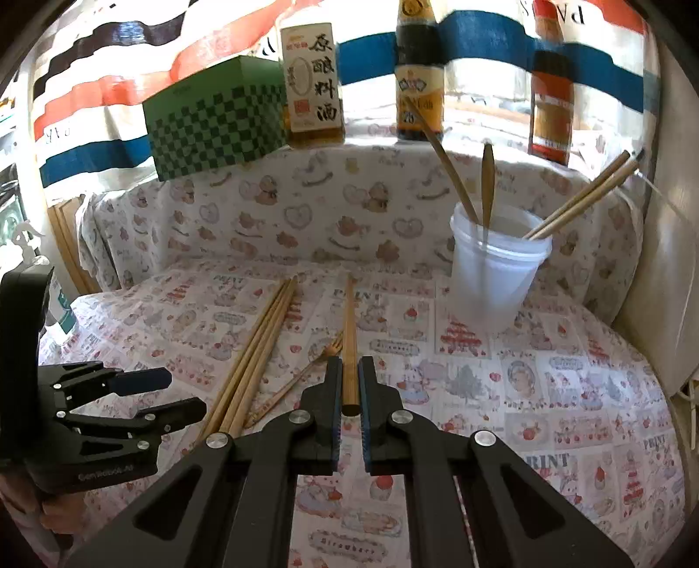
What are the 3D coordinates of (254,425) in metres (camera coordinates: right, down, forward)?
(-0.071, 0.097, 0.174)

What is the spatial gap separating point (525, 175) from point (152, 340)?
462 millimetres

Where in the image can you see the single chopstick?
(350, 341)

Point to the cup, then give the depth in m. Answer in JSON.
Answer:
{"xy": [496, 271], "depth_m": 0.193}

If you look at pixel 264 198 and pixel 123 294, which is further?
pixel 123 294

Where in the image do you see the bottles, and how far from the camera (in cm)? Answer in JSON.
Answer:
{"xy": [312, 82], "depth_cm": 22.7}

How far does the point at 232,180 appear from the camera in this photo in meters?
0.297

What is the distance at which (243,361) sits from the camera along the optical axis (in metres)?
0.222

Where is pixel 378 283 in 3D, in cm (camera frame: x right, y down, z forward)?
(3.3, -1.3, 30.8)

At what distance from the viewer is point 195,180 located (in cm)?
30.2

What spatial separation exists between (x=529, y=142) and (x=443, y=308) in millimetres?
264

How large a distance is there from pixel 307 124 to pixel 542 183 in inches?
11.00

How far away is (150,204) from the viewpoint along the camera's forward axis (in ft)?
1.132

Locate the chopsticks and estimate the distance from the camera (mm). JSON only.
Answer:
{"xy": [257, 349], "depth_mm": 233}

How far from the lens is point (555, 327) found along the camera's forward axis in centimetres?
23.0

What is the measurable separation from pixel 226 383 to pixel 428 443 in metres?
0.192

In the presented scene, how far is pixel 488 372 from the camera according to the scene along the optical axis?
0.654 feet

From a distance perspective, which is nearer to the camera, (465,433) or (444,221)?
(465,433)

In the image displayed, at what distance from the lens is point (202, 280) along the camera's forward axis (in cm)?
33.8

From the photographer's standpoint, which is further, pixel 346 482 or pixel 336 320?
pixel 336 320

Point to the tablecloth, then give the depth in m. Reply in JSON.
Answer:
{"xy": [545, 393], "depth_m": 0.171}

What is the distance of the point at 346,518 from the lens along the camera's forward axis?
12.0 cm
